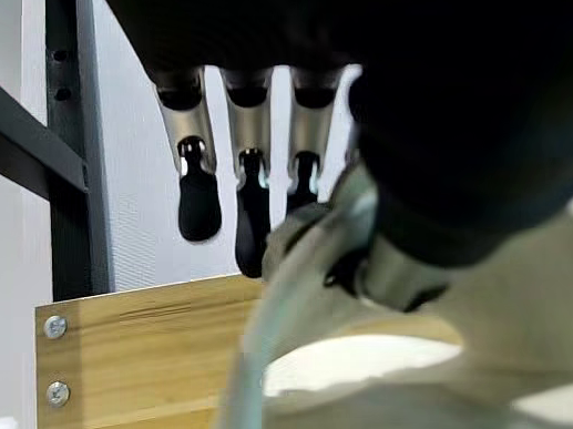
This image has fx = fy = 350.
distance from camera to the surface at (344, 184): 7.7 centimeters
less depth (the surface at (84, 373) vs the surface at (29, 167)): the surface at (84, 373)
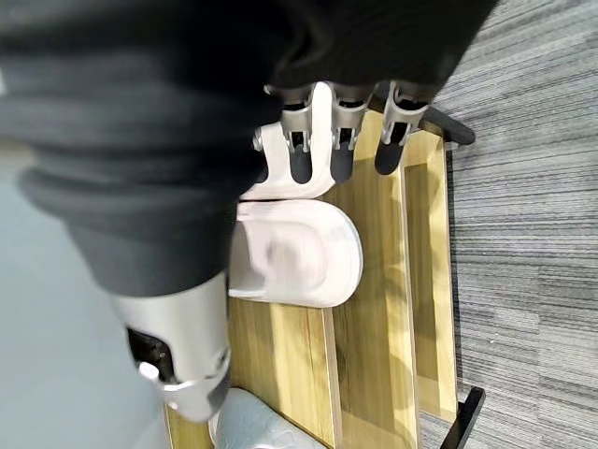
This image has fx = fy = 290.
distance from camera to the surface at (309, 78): 6.9 centimeters
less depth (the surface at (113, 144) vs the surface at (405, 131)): the surface at (113, 144)
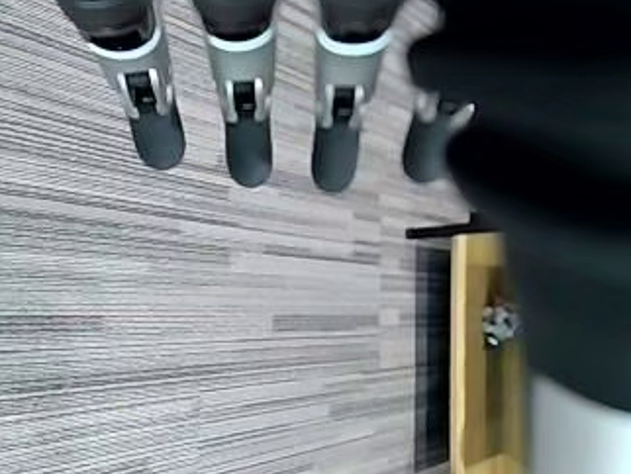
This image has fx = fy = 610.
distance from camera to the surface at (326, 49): 13.4 centimeters
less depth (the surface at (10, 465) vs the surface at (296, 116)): the surface at (10, 465)
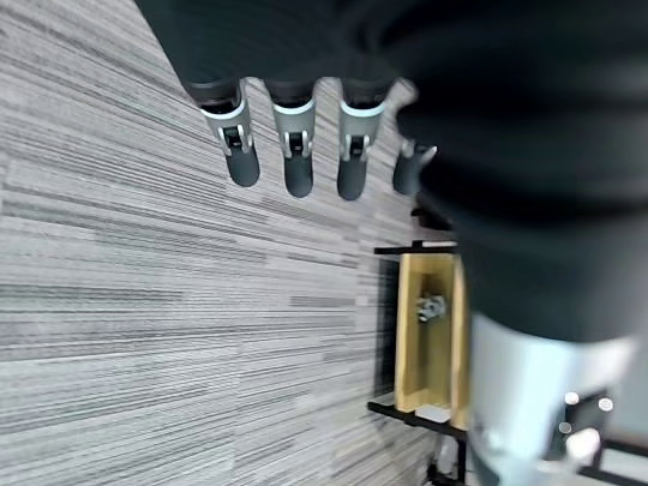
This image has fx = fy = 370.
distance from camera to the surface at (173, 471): 73.0 centimeters
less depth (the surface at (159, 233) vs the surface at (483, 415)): the surface at (483, 415)
